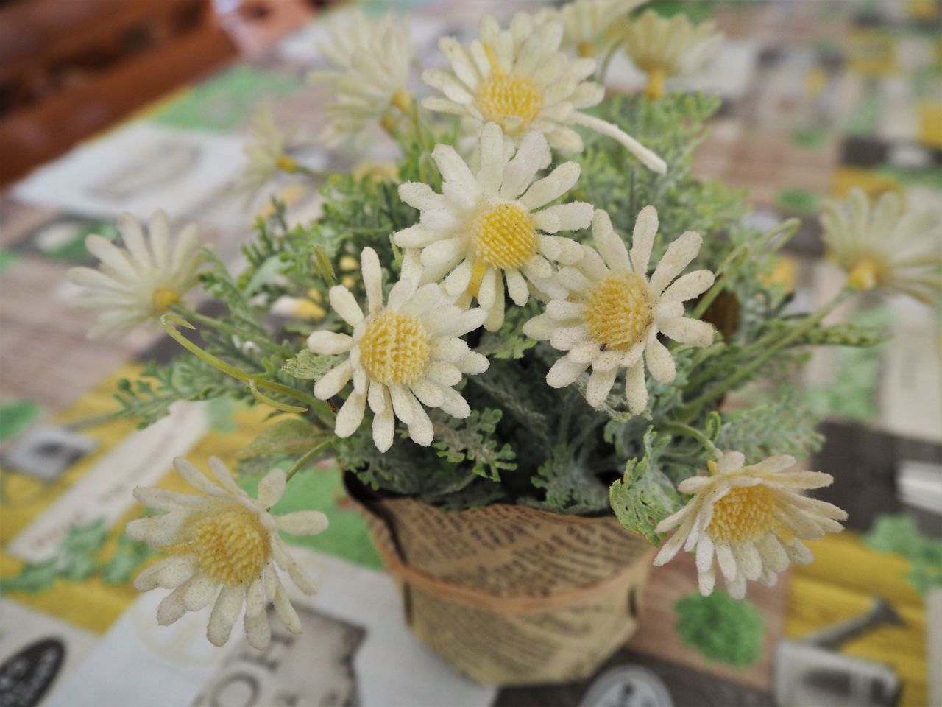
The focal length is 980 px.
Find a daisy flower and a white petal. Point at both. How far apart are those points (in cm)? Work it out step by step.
Daisy flower: pixel (524, 86), depth ≈ 27.3 cm
White petal: pixel (643, 238), depth ≈ 24.5 cm
Gap in the image plane ≈ 5.4 cm
Depth gap = 27.3 − 24.5 = 2.8 cm
Straight-line distance = √(gap in the image plane² + depth gap²) = √(5.4² + 2.8²) = 6.1 cm
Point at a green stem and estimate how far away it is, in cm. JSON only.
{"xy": [759, 360], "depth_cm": 30.1}
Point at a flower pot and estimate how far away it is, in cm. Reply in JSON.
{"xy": [511, 585], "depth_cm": 32.5}
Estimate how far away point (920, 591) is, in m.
0.40
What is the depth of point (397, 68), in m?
0.30
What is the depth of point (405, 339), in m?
0.24
